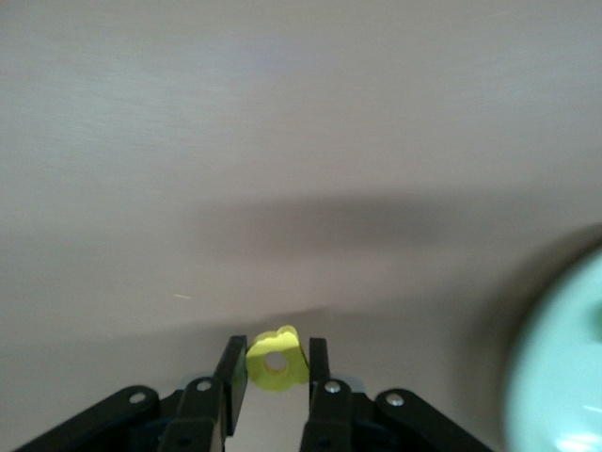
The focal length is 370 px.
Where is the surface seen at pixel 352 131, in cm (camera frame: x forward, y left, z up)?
(18.1, -2.4, 4.8)

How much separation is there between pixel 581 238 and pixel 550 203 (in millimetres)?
28

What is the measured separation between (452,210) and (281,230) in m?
0.091

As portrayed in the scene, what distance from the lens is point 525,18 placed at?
17.8 cm

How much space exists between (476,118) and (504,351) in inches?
5.17

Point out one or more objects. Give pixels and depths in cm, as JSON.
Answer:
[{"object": "green plate", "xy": [564, 378], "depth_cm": 20.5}]

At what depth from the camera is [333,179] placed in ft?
0.606

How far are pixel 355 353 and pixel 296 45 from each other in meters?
0.162

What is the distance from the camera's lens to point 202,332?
0.635 feet

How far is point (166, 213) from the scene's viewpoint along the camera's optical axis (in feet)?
0.597

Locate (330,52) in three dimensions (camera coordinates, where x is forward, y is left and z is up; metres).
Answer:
(0.174, -0.013, 0.084)

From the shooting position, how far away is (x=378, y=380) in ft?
0.673

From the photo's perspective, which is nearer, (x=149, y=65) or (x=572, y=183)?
(x=149, y=65)

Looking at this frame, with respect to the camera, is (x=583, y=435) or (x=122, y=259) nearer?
(x=122, y=259)

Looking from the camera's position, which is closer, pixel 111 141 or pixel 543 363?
pixel 111 141

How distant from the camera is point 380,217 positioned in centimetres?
19.0

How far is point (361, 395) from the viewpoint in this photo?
0.401ft

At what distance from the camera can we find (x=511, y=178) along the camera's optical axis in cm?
19.1
